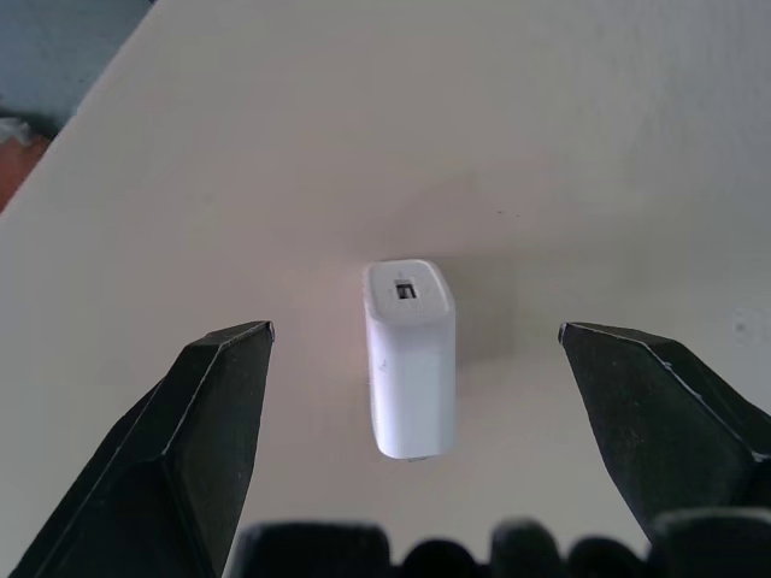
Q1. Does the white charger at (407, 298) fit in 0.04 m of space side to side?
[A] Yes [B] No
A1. A

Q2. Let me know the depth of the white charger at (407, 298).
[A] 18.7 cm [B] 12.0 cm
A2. B

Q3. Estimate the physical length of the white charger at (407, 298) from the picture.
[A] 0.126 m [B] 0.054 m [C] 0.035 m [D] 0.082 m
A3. B

